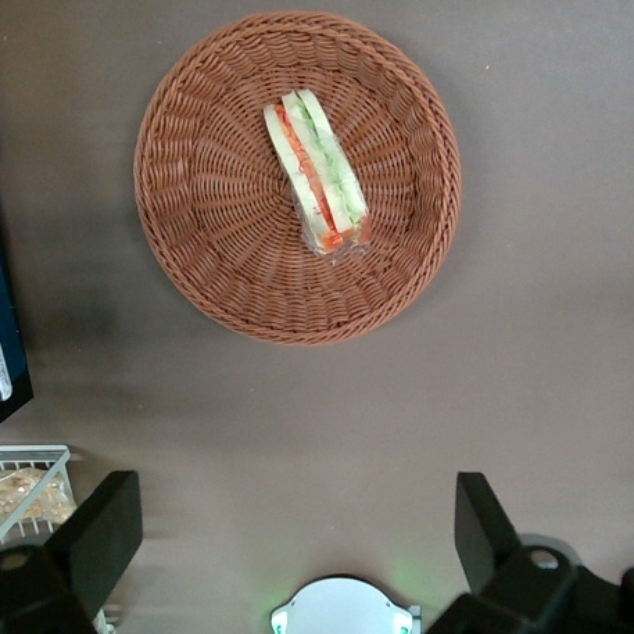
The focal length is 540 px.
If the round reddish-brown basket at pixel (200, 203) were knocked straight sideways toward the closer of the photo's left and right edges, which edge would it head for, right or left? Left.
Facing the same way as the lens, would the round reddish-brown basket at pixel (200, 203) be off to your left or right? Left.
